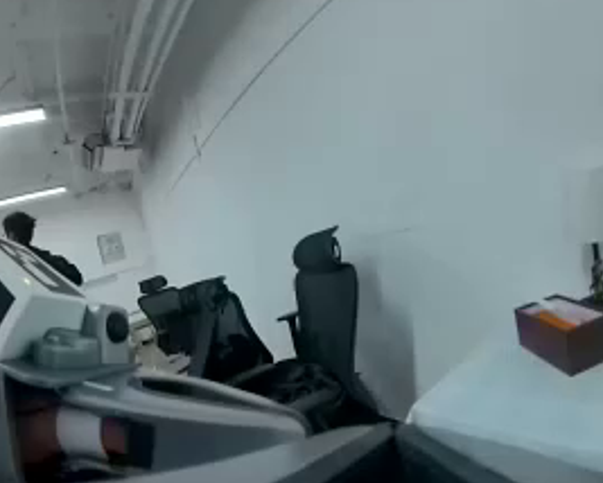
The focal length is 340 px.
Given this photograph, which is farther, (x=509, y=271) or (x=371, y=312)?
(x=371, y=312)

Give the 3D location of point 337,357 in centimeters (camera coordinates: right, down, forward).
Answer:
(12.0, 42.4, 120.3)

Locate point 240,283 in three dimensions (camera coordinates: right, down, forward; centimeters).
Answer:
(-47.7, 32.1, 270.3)

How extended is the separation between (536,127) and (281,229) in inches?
58.56

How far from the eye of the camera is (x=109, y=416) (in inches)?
4.91

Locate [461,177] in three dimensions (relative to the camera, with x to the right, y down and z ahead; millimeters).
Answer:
(517, -219, 1021)

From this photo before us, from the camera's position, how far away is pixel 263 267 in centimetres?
232.5

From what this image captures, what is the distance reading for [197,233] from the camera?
130.78 inches

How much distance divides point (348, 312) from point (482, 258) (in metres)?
0.49

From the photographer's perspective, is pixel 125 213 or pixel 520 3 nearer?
pixel 520 3

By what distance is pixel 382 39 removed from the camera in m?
1.17

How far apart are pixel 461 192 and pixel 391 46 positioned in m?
0.62

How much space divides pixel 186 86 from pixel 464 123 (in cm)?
268.2

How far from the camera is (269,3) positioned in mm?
1735

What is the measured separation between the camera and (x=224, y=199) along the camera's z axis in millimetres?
2639

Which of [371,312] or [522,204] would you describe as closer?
[522,204]

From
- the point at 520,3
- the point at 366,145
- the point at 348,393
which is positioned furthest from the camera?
the point at 366,145

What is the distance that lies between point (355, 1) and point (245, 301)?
217.4 cm

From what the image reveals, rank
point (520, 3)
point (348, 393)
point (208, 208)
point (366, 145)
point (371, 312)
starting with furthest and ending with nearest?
point (208, 208)
point (371, 312)
point (366, 145)
point (348, 393)
point (520, 3)

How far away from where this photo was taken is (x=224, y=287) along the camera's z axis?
6.734ft

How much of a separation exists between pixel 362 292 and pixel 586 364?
1.12 meters

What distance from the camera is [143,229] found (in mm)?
5646

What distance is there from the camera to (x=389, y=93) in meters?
1.20
